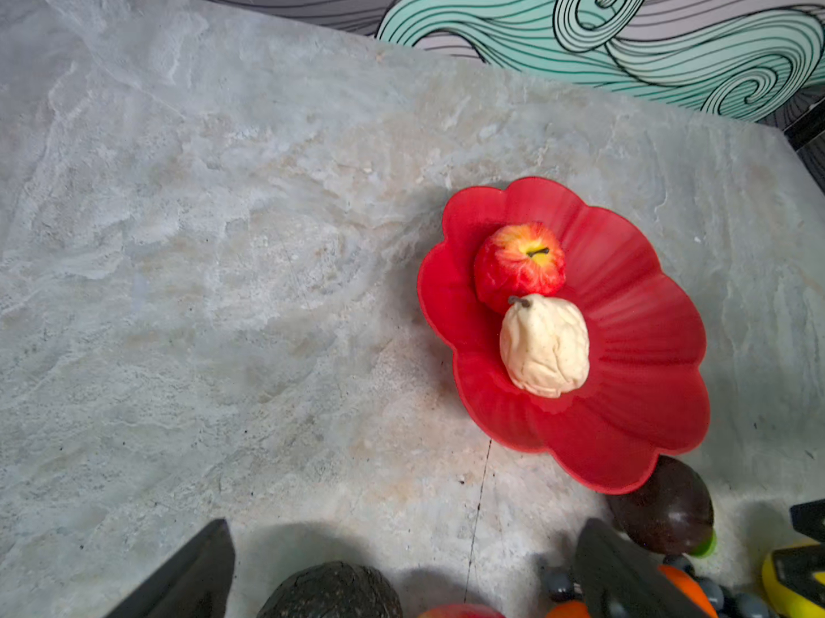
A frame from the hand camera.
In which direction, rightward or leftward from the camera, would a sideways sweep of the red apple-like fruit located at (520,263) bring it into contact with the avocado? leftward
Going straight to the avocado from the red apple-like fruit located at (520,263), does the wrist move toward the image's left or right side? left
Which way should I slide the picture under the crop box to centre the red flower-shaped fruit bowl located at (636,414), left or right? left
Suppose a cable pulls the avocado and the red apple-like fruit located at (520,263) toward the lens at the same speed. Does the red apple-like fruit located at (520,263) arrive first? no
